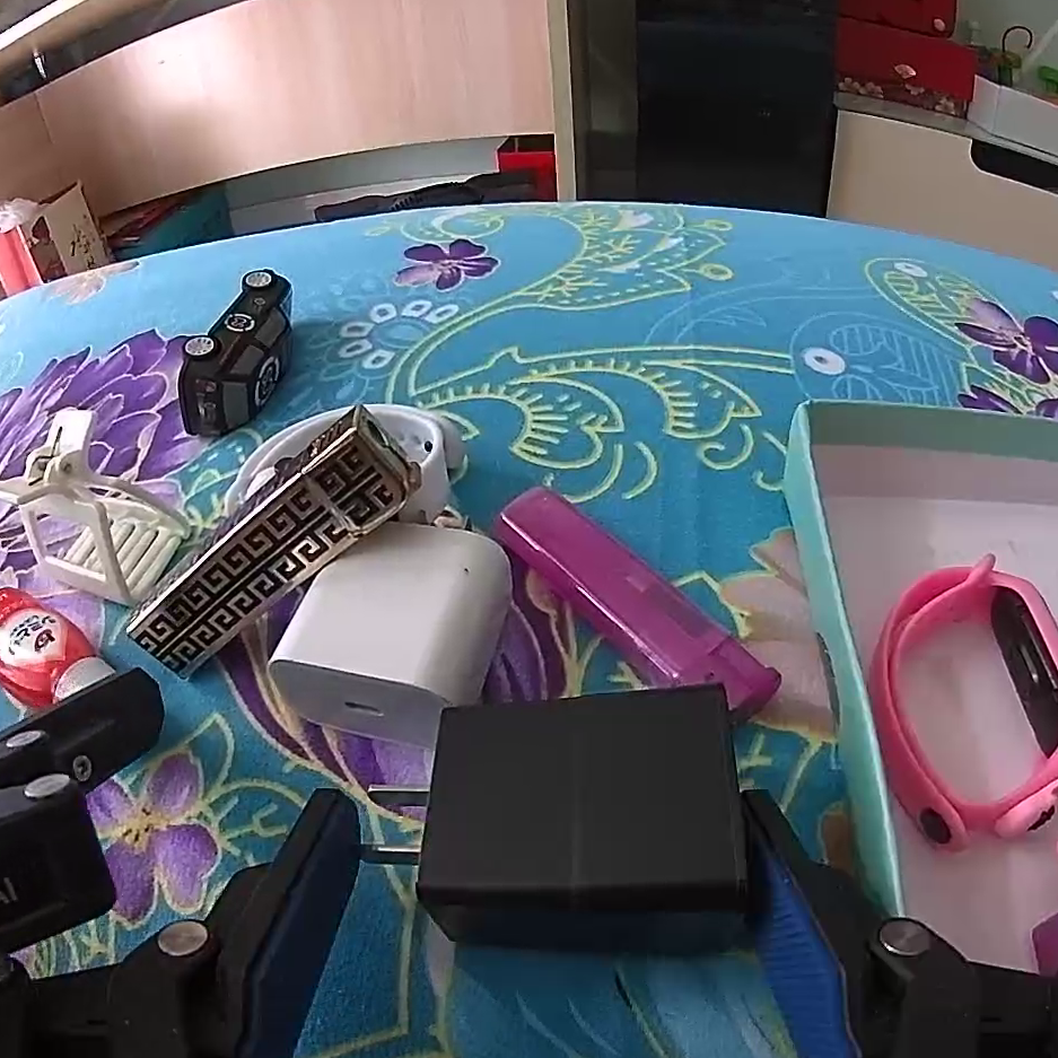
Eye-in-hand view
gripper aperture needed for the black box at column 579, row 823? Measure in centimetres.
about 5.0 centimetres
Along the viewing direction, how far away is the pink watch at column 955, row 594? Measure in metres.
about 0.135 metres
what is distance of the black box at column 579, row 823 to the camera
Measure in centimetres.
about 10.4 centimetres
